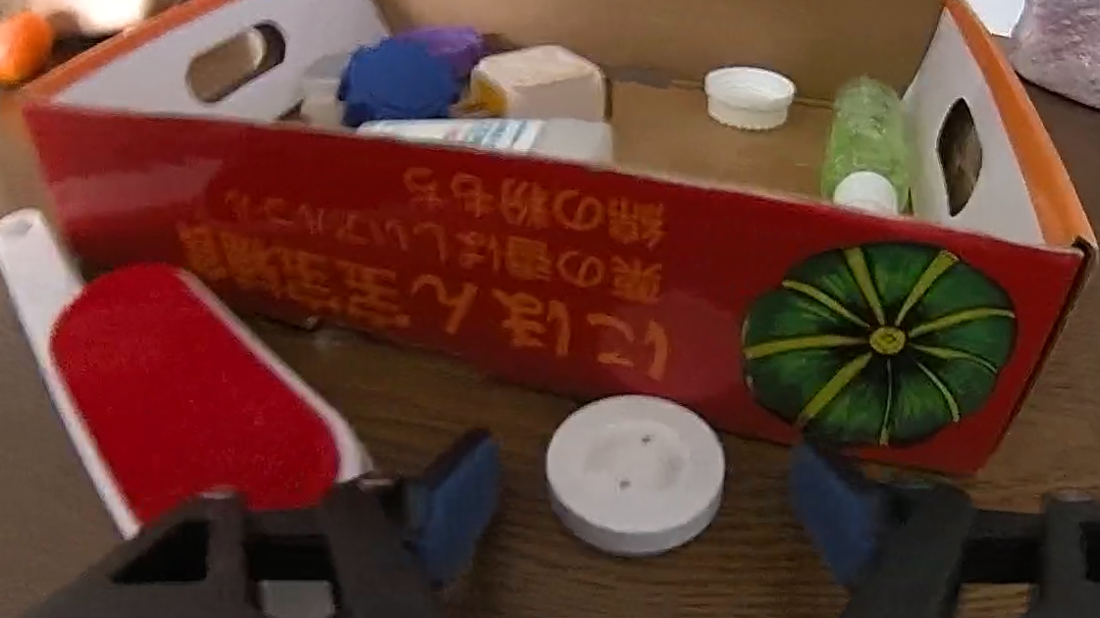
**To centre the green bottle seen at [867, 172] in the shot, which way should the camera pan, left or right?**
right

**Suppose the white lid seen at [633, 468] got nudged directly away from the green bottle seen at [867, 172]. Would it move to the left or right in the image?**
left

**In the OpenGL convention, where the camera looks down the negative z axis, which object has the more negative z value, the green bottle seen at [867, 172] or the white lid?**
the green bottle

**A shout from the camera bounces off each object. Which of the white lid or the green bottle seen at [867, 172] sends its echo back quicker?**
the white lid

